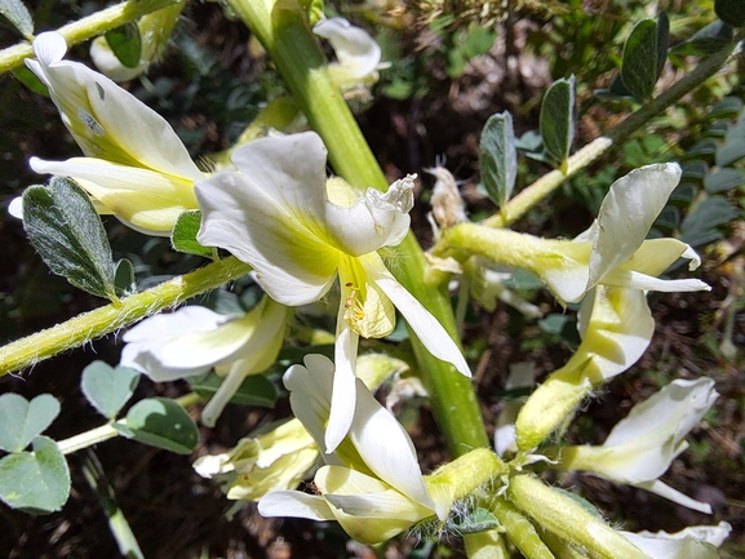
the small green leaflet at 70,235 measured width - 0.7 cm
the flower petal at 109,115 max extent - 2.2 cm
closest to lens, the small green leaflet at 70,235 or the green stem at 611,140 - the small green leaflet
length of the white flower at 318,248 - 3.2 cm
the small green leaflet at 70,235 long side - 1.5 cm
